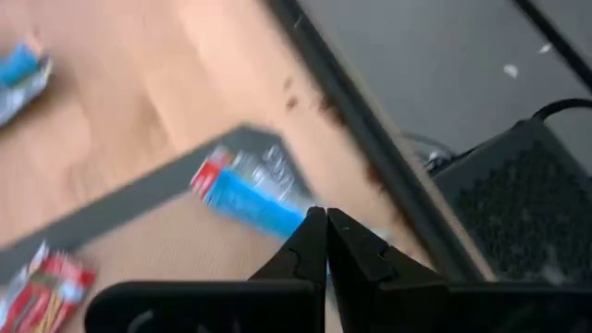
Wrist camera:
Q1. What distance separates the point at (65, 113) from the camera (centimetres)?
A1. 21.8 cm

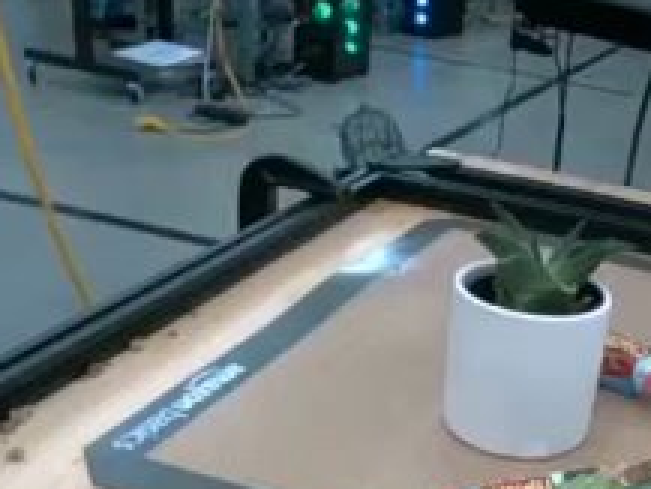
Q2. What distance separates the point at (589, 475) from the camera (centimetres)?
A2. 40.0 cm

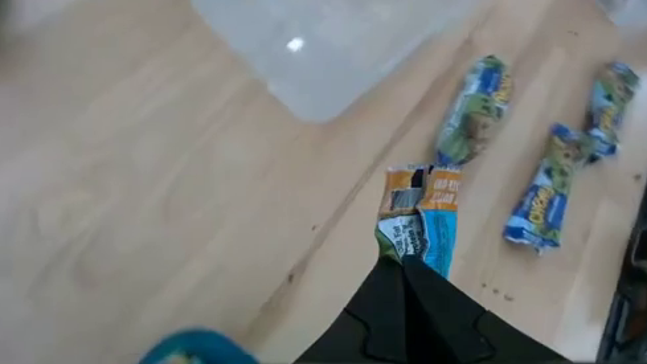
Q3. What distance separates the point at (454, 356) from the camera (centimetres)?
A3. 6.1 cm

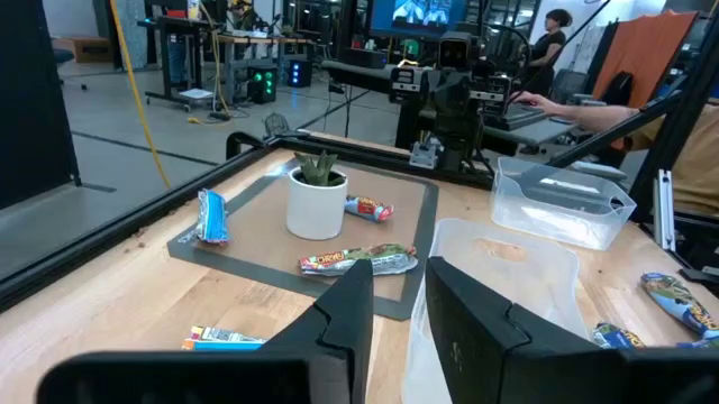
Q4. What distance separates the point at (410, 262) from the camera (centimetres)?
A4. 43.4 cm

